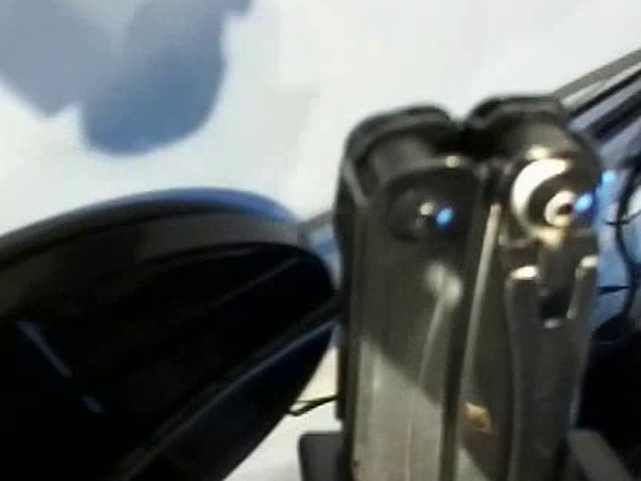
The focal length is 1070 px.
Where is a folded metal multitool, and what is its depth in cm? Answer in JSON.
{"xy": [404, 362], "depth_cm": 14.7}
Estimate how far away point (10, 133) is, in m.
0.19
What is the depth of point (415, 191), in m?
0.14
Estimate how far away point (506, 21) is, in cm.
27.0
